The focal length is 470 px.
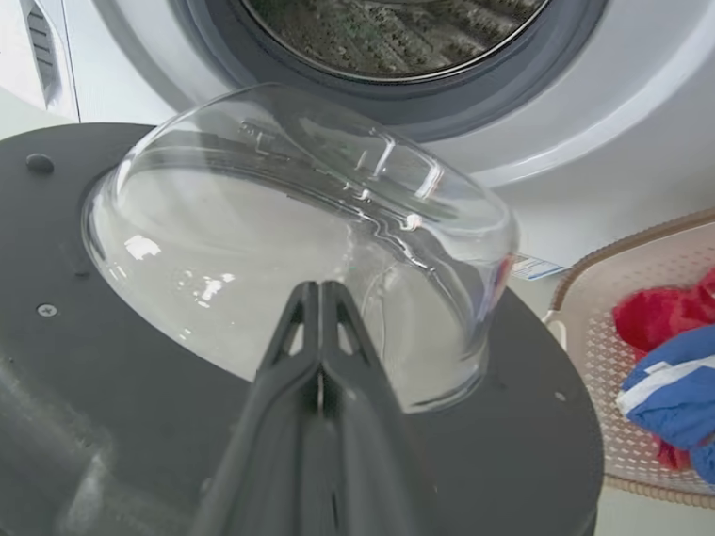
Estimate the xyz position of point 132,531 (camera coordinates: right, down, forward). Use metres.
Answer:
(-0.075, 0.089, 0.147)

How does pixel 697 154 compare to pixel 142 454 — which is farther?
pixel 697 154

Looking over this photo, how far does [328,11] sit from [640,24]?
18.44 inches

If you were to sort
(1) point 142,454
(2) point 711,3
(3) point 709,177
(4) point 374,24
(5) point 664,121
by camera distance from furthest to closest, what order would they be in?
(4) point 374,24 → (3) point 709,177 → (5) point 664,121 → (2) point 711,3 → (1) point 142,454

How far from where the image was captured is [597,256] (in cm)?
52.9

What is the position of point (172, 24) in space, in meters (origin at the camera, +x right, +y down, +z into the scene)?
(-0.172, -0.227, 0.416)

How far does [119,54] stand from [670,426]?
0.651m

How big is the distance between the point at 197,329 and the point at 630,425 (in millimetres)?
520

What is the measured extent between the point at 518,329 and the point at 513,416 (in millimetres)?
87

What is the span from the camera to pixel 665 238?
0.478 meters

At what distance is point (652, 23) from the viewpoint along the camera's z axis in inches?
14.01

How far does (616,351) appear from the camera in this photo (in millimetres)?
569

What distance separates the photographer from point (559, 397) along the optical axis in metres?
0.297

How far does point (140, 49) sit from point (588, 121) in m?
0.436

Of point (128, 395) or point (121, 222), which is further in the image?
point (121, 222)

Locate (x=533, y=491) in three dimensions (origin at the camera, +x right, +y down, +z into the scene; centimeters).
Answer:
(8.2, 10.5, 22.5)

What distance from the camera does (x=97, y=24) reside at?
0.404 meters

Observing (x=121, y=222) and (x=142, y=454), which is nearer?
(x=142, y=454)

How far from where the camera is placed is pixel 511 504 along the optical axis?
21.2 centimetres

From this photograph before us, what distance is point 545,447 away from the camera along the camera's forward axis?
253 millimetres

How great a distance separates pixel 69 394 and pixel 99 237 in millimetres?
93

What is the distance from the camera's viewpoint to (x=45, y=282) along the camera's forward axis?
0.670 feet

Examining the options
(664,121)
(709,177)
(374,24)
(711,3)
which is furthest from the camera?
(374,24)
